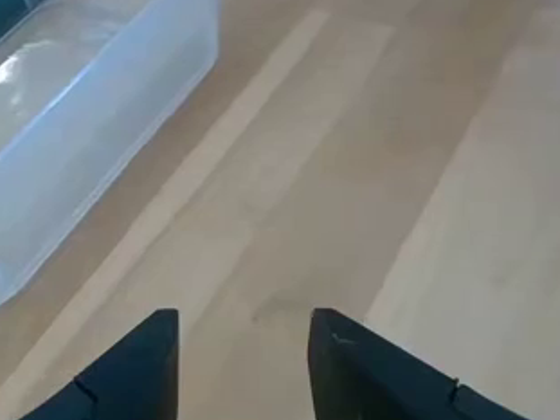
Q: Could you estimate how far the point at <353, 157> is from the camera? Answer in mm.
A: 243
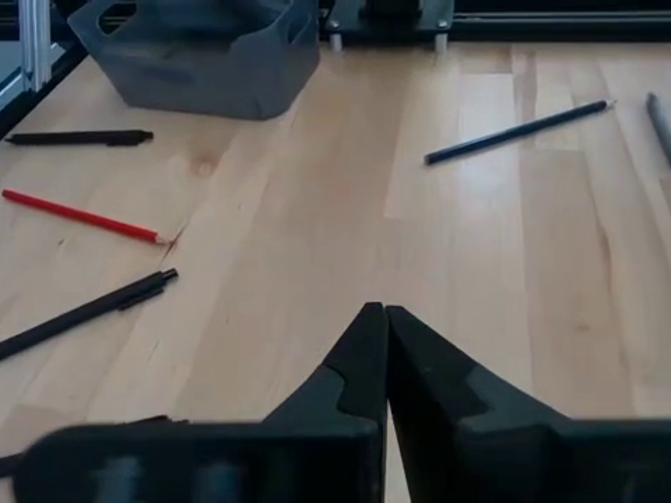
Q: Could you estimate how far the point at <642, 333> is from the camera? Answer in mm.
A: 242
